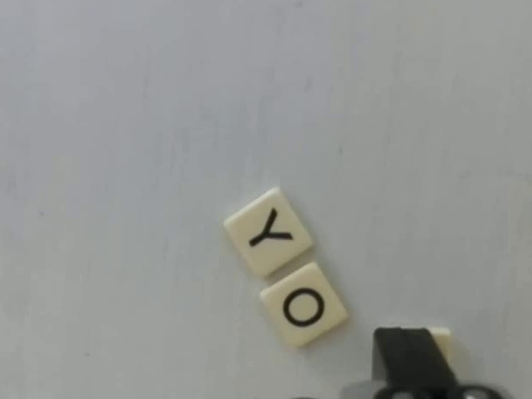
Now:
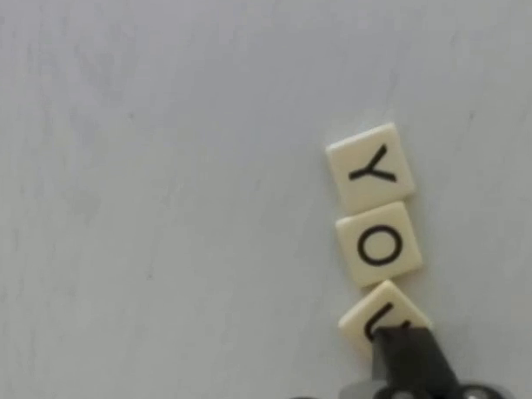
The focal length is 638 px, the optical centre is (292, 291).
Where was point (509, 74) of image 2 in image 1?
[364, 107]
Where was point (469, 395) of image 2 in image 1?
on the gripper
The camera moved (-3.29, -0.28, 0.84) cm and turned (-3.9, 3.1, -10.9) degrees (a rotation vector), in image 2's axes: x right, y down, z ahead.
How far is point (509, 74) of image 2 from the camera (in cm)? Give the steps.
Same point in image 1: (364, 107)
Lens distortion: small
Corrected for the turn = (364, 107) rotated by (3.9, -3.1, 10.9) degrees = (369, 75)
Parallax in x = 369 - 509 = -140 px
Pixels from centre = 369 - 292 = 77 px
Depth = (focal length · move right - pixels from centre · move ahead) / parallax = (638 · (-3.29) - 77 · 0.84) / (-140) = (-2099.02 - 64.68) / (-140) = -2163.7 / (-140) = 15.5 cm
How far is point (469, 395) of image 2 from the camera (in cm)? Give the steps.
Same point in image 1: it moves with the camera, so can't triangulate
Estimated depth ≈ 12.8 cm
